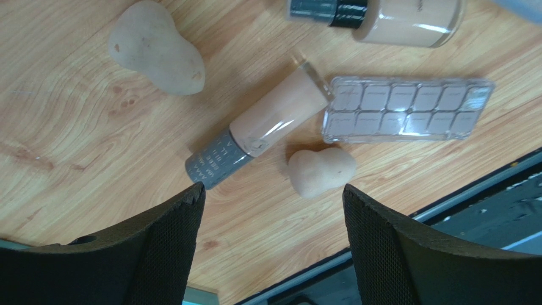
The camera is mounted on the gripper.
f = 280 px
How far must I translate sideways so my jaws align with the gridded palette at (x=384, y=109)? Answer in inches.
3 inches to the right
Where is the beige dropper bottle at (x=403, y=22) left-right relative to the gripper fingers, and how far? Answer in inches.
3 inches to the right
